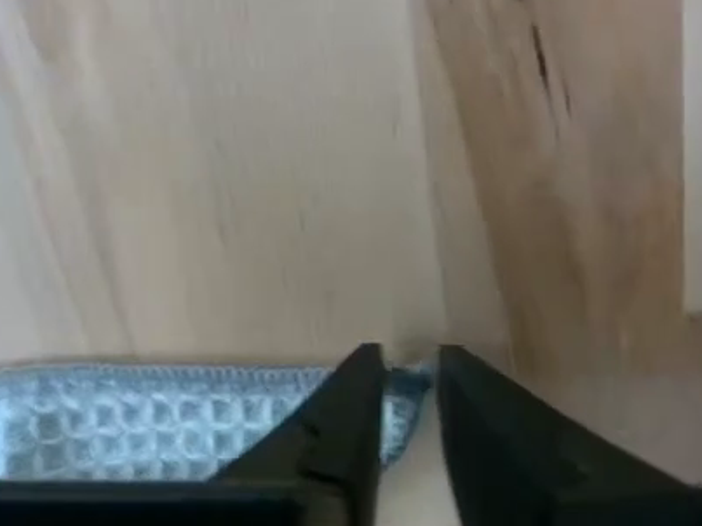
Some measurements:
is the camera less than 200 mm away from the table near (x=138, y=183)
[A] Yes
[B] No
A
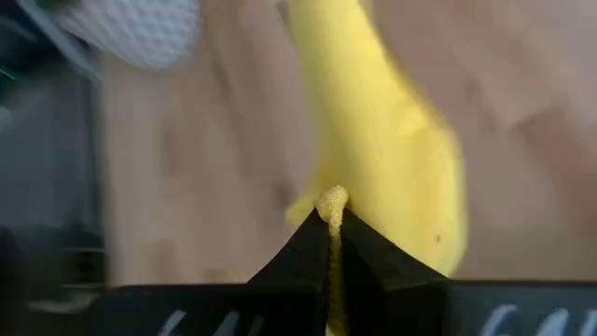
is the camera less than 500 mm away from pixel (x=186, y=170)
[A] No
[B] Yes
B
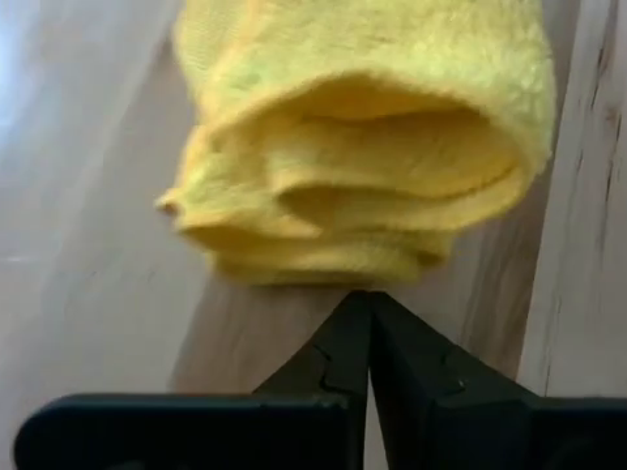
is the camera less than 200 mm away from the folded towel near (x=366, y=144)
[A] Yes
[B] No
A
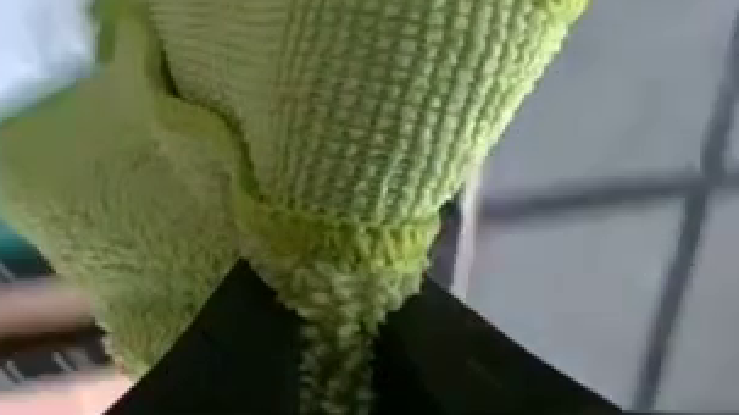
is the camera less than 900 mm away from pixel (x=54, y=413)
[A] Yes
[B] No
A
